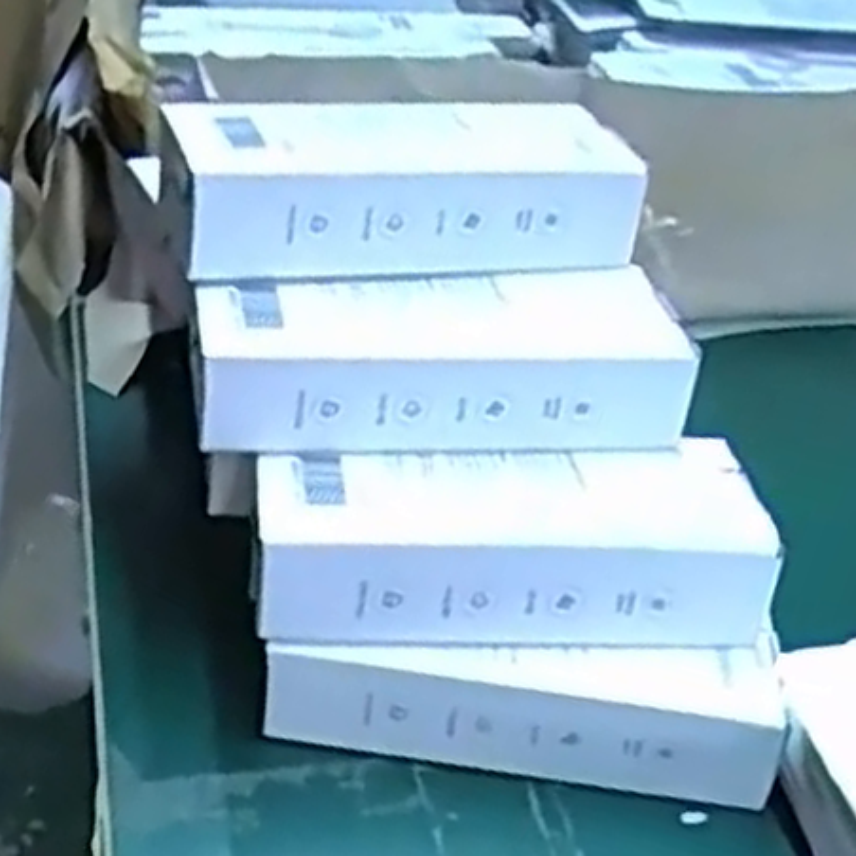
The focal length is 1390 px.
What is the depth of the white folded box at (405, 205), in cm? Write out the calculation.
Opposite edges: (191, 193), (646, 193)
Physical size ≈ 16.0 cm
Apparent size = 646 − 191 = 455 px
Distance = focal length × physical size ÷ apparent size = 1390 × 16.0 ÷ 455 = 48.9 cm
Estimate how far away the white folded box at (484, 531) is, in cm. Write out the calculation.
Opposite edges: (258, 540), (779, 540)
Physical size ≈ 16.8 cm
Apparent size = 779 − 258 = 521 px
Distance = focal length × physical size ÷ apparent size = 1390 × 16.8 ÷ 521 = 44.8 cm
